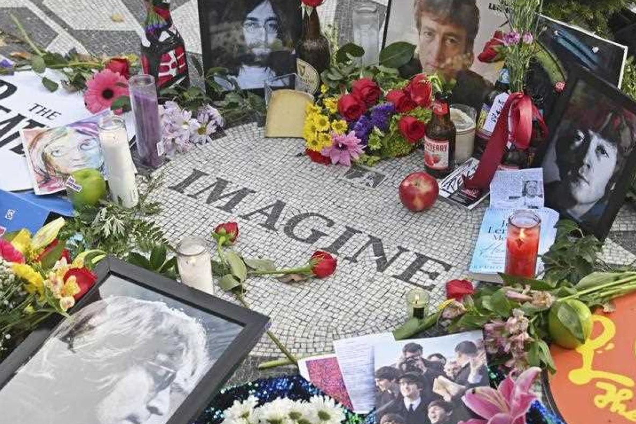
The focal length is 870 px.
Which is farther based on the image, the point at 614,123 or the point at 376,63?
the point at 376,63

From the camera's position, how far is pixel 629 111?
5.87 ft

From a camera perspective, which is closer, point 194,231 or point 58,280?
point 58,280

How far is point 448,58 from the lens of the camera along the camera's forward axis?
227 cm

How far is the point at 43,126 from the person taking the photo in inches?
89.2

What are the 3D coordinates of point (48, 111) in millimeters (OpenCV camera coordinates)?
(-719, -268, 2319)

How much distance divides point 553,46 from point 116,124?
1031mm

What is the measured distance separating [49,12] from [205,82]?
76 cm

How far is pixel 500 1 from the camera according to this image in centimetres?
203

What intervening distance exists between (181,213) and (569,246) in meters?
0.86

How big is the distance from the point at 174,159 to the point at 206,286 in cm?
63

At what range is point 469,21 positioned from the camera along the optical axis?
2214 mm

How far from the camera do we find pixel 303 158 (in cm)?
220

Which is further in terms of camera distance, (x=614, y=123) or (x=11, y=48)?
(x=11, y=48)

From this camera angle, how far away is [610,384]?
154 centimetres

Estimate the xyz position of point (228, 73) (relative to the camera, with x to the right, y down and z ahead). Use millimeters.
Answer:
(-243, -377, 2367)

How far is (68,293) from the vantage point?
1.47 meters

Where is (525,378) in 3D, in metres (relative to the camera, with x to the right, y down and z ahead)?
(0.32, 0.26, 1.36)

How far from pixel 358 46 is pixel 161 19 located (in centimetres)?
52

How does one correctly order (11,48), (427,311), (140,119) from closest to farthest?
(427,311) < (140,119) < (11,48)

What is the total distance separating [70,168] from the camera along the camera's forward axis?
2095 millimetres

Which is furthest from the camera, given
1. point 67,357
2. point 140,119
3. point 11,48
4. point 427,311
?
point 11,48

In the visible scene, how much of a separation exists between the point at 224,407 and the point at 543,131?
972mm
